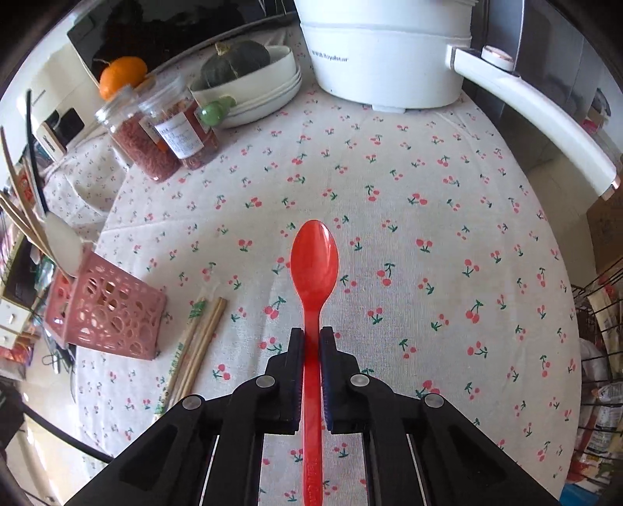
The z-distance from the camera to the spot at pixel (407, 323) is 0.156 meters.
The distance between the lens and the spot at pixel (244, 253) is 0.201 meters.
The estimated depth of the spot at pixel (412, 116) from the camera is 0.231 meters.
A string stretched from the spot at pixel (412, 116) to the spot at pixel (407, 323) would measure 0.247 meters.
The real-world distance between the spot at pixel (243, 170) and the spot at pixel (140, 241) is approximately 0.151 meters.
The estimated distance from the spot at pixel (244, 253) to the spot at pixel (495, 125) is 0.366 meters.
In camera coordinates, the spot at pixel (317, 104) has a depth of 0.266 meters.
